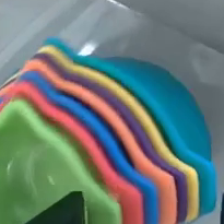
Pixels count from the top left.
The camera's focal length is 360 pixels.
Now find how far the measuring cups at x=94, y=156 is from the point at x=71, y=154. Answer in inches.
0.3 inches
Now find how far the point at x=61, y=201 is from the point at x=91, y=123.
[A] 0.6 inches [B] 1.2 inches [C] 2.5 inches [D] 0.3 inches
B
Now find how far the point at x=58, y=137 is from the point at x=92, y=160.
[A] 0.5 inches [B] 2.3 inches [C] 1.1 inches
A
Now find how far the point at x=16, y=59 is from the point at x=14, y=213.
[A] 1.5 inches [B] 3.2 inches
B
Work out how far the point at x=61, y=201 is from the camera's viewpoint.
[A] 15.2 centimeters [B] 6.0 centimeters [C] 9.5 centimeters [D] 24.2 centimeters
C
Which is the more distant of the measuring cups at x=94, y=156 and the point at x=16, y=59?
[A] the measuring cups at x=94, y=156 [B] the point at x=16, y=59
B
